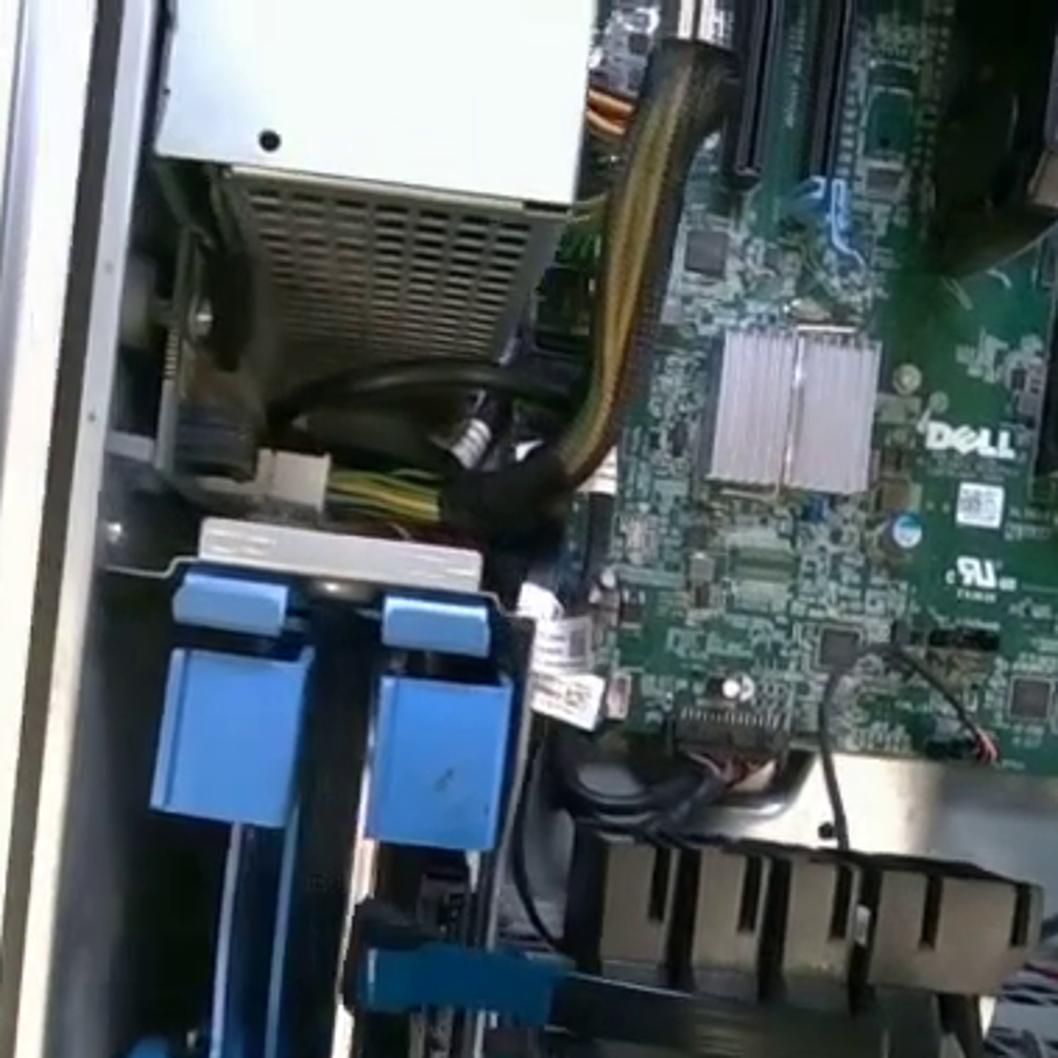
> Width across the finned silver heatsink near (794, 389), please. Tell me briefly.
Width-wise, the finned silver heatsink near (794, 389) comes in at 4.2 cm.
